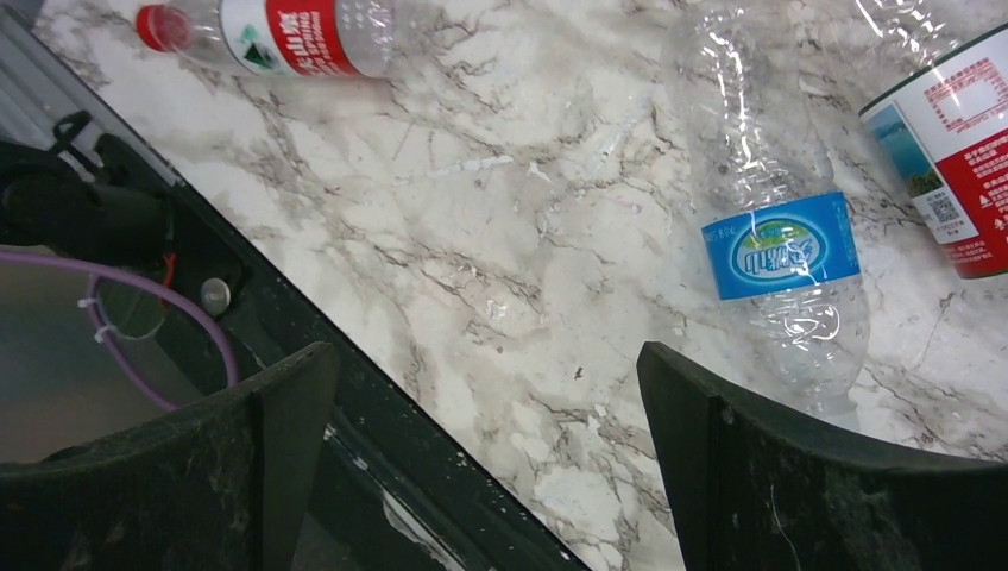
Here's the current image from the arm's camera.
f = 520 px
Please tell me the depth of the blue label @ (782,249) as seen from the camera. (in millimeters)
230
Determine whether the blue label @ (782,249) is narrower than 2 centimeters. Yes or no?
no
